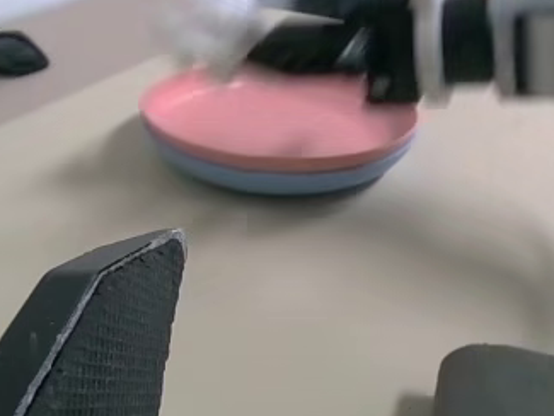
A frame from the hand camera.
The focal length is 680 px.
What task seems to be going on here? Handling stacked plates
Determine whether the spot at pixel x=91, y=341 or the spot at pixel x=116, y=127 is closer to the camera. the spot at pixel x=91, y=341
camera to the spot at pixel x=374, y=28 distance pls roughly 36.2 centimetres
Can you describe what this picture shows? A blurry robot arm reaches over a pink plate resting on a blue one on a pale tabletop, with dark gripper fingers in the foreground.
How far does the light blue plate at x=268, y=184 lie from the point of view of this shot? roughly 39.9 centimetres
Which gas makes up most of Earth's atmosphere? Nitrogen
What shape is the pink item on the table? It is round.
